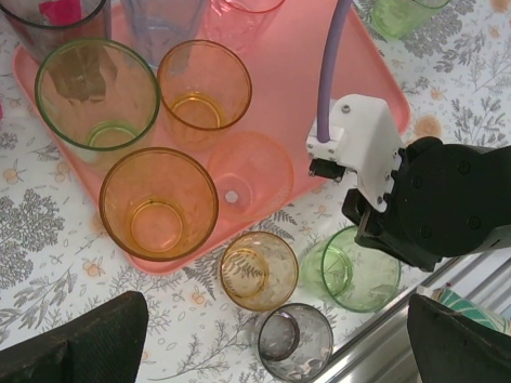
1. Robot, is the tray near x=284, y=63 under 73 centimetres from your finger tips? Format: JSON
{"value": true}
